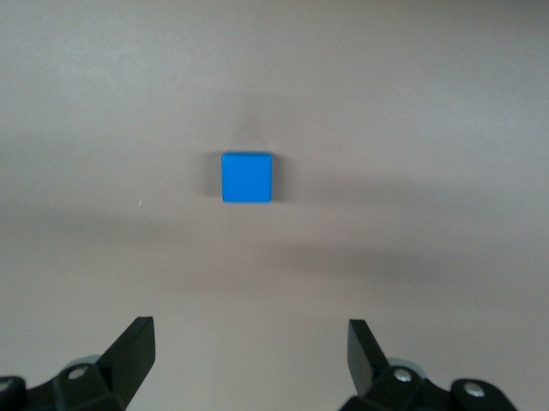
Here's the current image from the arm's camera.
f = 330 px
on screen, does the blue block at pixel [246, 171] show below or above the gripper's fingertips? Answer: above
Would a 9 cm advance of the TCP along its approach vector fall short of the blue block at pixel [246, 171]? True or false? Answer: true
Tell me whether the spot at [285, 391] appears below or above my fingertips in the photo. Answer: below
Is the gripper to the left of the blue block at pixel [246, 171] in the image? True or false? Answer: false
